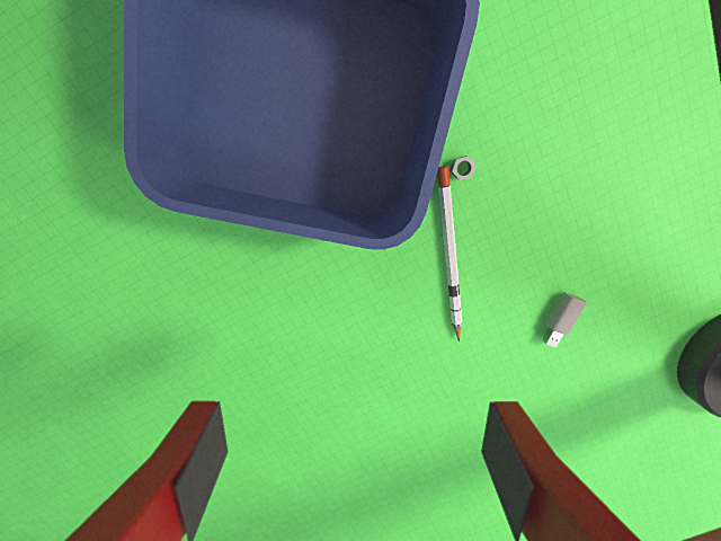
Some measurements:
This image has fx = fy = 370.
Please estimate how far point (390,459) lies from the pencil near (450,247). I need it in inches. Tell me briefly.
The distance from point (390,459) to the pencil near (450,247) is 7.4 inches.

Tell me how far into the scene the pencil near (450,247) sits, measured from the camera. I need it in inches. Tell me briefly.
The pencil near (450,247) has a depth from the camera of 9.4 inches.

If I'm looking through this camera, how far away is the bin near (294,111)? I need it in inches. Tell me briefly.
From the viewpoint of this photo, the bin near (294,111) is 8.4 inches away.

